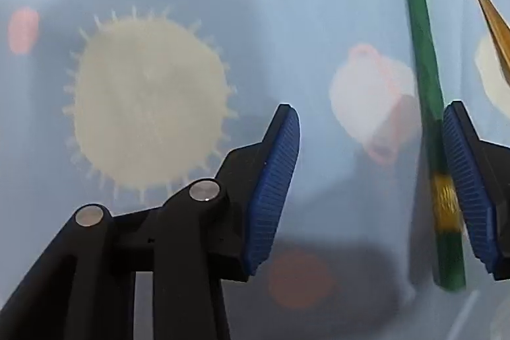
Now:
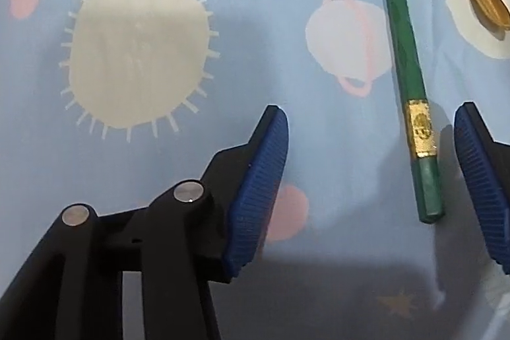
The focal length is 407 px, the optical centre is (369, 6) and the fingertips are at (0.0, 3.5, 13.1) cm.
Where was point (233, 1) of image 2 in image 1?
[251, 52]
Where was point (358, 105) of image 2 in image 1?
[384, 175]
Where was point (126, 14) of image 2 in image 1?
[134, 61]
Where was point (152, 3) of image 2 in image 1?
[163, 51]
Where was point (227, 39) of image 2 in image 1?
[245, 97]
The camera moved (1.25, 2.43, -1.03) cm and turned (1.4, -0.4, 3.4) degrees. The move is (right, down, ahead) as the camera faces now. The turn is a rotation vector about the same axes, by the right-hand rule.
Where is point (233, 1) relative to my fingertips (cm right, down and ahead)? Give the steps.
In image 1: (251, 52)
Lens distortion: small
Without the rotation = (251, 52) rotated by (-1.4, 0.4, -3.4) degrees = (257, 69)
Parallax in y = 69 − 1 = 68 px
Pixels from centre = 69 − 6 = 63 px
Depth = (focal length × move down − pixels from centre × move ahead) / parallax = (407 × 2.43 − 63 × (-1.03)) / 68 = (989.01 − (-64.89)) / 68 = 1053.9 / 68 = 15.5 cm
Right of the camera ≈ -5.4 cm
Down from the camera ≈ -0.2 cm
Offset = (right, down, depth) − fingertips = (-5.4, -0.2, 15.5) − (0.0, 3.5, 13.1) = (-5.4, -3.7, 2.4) cm
Between the fingers? no
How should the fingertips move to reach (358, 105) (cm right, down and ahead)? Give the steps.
In image 1: (384, 175)
Lens distortion: too large to triangulate
Estimated depth ≈ 13.2 cm
Right of the camera = (x − centre x) × depth / focal length = (358 − 369) × 13.2 / 407 = -0.4 cm
Down from the camera = (y − centre y) × depth / focal length = (105 − 6) × 13.2 / 407 = 3.2 cm
Offset = (right, down, depth) − fingertips = (-0.4, 3.2, 13.2) − (0.0, 3.5, 13.1) = (-0.4, -0.3, 0.1) cm
Between the fingers? yes
